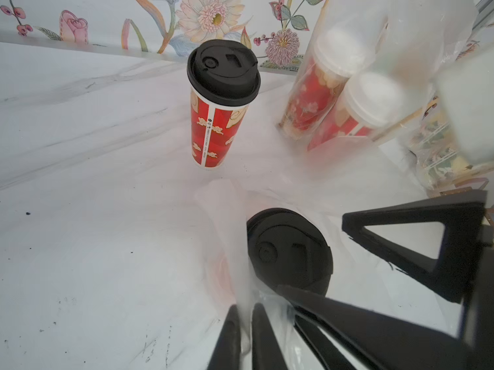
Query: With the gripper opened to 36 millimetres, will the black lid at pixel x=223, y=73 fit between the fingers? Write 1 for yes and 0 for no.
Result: 0
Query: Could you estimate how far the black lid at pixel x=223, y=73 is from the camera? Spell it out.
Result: Two hundred forty-two millimetres
